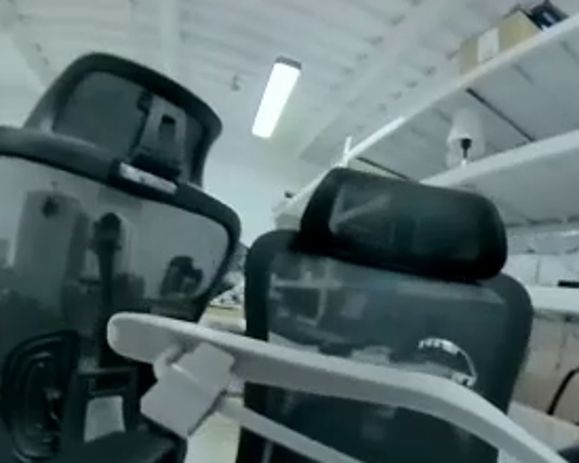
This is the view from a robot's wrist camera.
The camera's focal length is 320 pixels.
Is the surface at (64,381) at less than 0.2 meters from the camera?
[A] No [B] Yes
[A] No
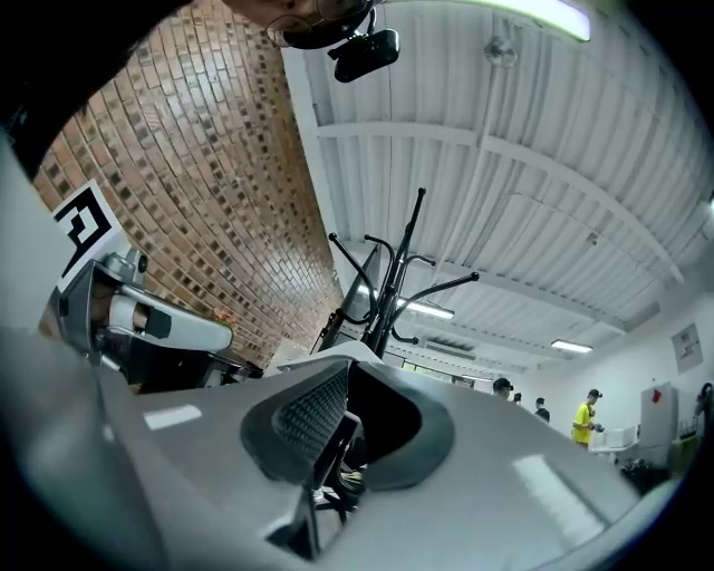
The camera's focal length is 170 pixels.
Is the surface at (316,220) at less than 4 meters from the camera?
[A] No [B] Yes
[B] Yes
